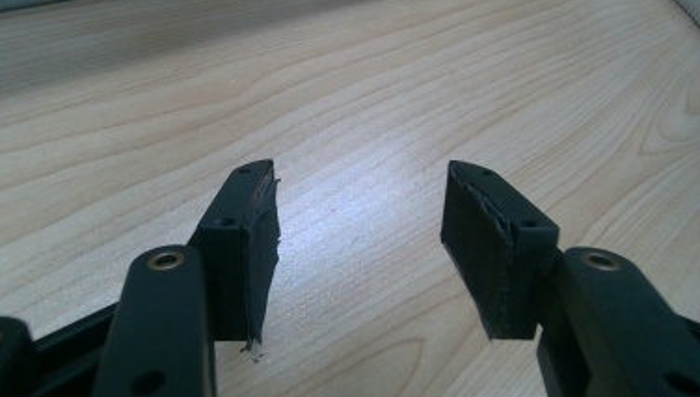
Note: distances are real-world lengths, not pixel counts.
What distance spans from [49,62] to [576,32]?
30.4 centimetres

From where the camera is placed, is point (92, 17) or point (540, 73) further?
point (540, 73)

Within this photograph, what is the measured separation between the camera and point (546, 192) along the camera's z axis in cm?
19.3

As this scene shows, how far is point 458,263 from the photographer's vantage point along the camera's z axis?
4.09 inches

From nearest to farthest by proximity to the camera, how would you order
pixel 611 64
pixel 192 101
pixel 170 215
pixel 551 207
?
pixel 170 215, pixel 192 101, pixel 551 207, pixel 611 64

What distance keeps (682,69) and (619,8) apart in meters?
0.065

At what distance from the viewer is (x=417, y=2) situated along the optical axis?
0.795ft

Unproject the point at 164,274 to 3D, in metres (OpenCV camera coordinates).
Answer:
(-0.032, 0.013, 0.069)

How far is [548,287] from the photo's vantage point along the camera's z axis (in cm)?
7.9

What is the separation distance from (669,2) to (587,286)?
0.395 metres

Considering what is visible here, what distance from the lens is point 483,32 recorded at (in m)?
0.246

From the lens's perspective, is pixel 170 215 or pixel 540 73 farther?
pixel 540 73

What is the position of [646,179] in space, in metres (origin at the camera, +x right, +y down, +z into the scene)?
(0.157, -0.010, 0.219)

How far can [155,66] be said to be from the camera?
16.5 centimetres

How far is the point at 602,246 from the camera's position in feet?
0.609

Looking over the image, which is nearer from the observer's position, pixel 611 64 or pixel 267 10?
pixel 267 10

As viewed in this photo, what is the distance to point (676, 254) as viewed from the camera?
0.645 feet

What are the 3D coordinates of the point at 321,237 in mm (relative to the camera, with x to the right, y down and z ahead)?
(-11, 14, 148)

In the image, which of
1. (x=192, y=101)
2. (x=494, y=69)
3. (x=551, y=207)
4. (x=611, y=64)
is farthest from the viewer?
(x=611, y=64)

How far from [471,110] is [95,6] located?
18.2 cm

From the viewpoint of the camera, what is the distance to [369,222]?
0.158 m

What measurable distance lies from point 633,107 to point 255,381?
26.4 cm

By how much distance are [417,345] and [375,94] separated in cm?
11.5
